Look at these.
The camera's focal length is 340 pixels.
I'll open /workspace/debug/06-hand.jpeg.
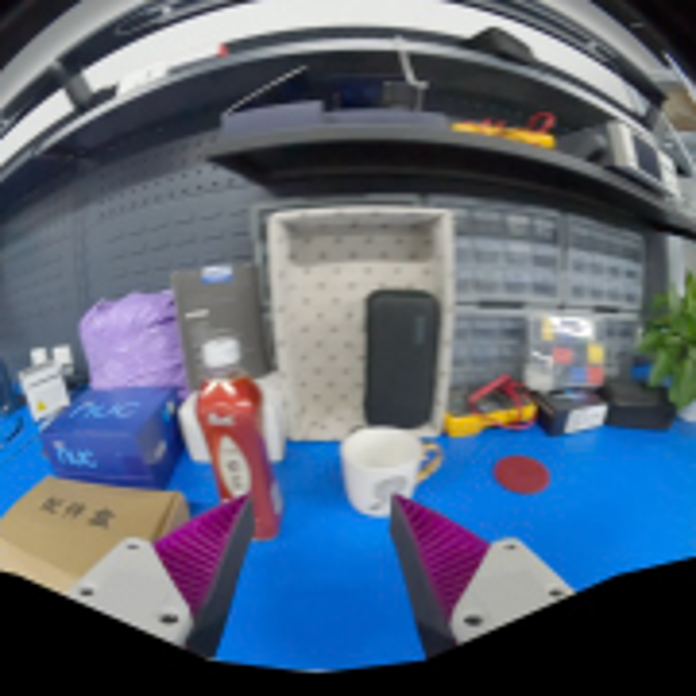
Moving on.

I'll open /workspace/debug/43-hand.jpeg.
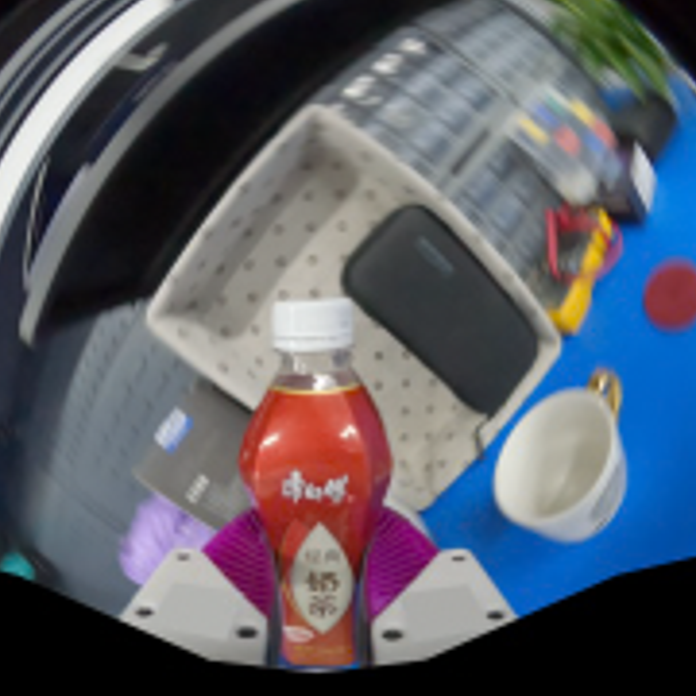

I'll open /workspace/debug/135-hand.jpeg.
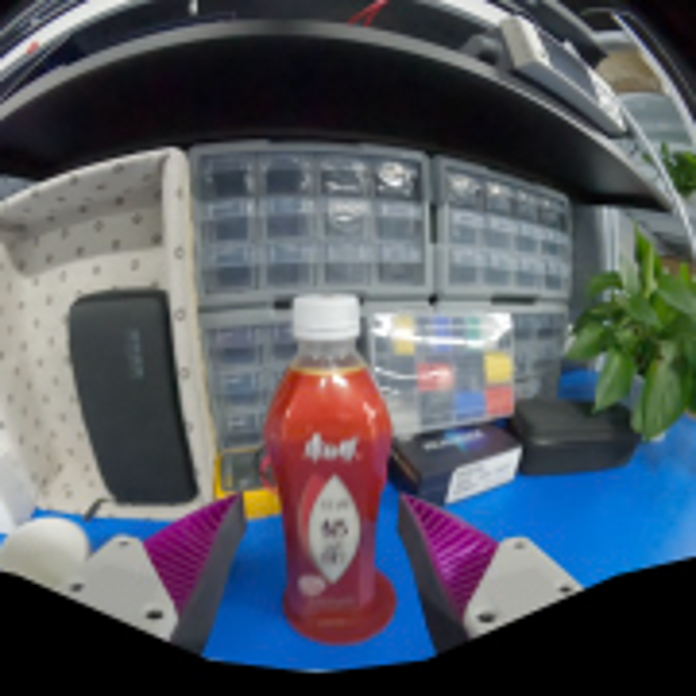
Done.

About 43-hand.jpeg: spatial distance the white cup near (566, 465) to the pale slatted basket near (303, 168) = 367 mm
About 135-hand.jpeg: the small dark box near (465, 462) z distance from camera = 316 mm
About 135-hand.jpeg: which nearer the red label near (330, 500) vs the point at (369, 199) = the red label near (330, 500)
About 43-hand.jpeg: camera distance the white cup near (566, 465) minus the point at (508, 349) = -107 mm
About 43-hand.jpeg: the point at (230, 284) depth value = 339 mm
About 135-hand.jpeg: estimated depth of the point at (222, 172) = 305 mm
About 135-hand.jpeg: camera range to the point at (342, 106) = 346 mm
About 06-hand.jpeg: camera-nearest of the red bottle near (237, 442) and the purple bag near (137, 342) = the red bottle
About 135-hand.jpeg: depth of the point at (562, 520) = 268 mm
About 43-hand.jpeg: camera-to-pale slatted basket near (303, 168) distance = 318 mm
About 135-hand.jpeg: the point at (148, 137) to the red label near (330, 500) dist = 511 mm
